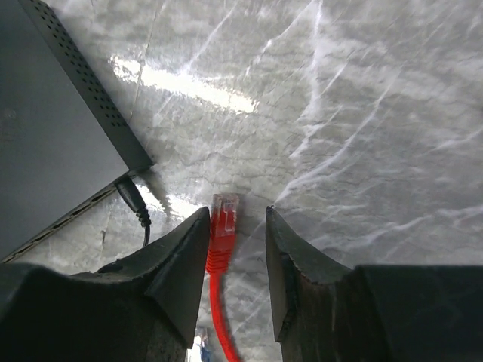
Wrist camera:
Prompt: If the goal is to move the gripper away from the black power lead located at 126,188, is the correct sideways direction left or right?
1: right
2: left
Response: 1

Prompt: In the wrist camera image, does the black power lead located at 126,188 need to be moved right or left to be at the red plug located at 225,204?
1: left
2: right
Response: 2

